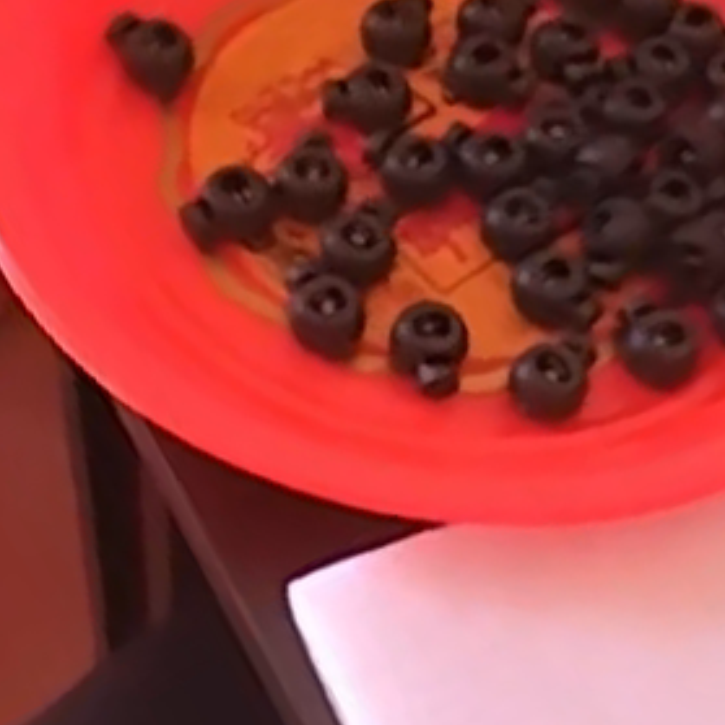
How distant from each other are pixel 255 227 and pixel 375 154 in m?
0.04

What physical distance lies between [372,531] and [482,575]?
0.082 feet

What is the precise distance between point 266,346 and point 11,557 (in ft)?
2.65

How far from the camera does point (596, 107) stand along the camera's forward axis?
1.420ft

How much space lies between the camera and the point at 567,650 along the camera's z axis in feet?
1.14

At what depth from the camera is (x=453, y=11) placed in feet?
1.50

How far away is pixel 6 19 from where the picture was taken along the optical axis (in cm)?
42.1

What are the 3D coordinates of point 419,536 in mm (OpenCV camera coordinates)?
(12, 37, 357)

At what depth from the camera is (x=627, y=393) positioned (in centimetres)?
39.3

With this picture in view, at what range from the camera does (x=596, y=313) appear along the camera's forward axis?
39.9 cm

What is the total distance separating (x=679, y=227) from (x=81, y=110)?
147 mm

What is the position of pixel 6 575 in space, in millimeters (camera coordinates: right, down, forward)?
(-241, 145, 1155)

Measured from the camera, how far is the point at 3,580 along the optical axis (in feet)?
3.78

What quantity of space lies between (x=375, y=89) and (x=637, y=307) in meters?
0.09

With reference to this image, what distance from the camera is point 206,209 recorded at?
40.4 centimetres

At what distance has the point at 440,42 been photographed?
450 mm

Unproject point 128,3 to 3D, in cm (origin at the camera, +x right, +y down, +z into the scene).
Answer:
(-5.8, -8.9, 44.0)

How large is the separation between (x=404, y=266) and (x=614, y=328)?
5.3 centimetres
